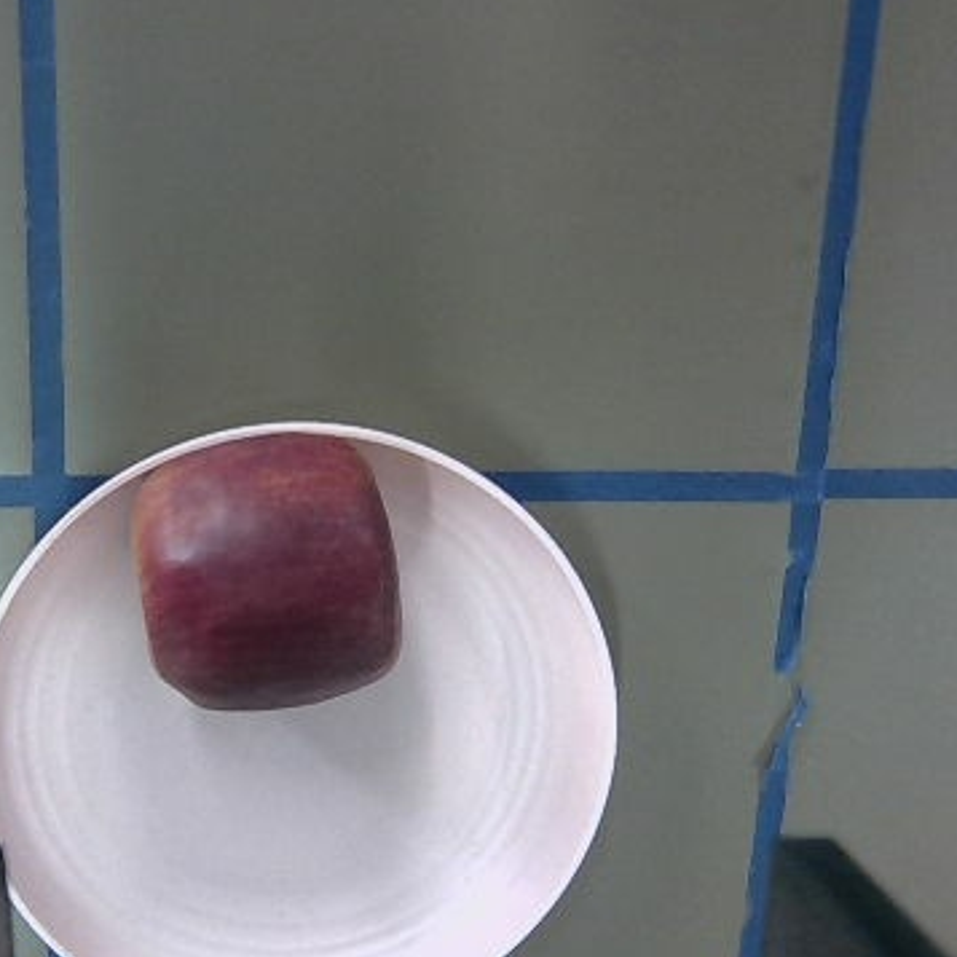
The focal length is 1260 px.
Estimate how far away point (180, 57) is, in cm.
35.6
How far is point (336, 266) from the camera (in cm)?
37.4
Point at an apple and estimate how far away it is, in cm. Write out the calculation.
Location: (261, 534)
Opposite edges: (246, 439), (289, 706)
Span in the image = √((289 - 246)² + (706 - 439)²) = 270 px
Real span ≈ 7.2 cm
Distance = focal length × real span / span in the image = 1260 × 7.2 / 270 = 33.6 cm
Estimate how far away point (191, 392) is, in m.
0.379
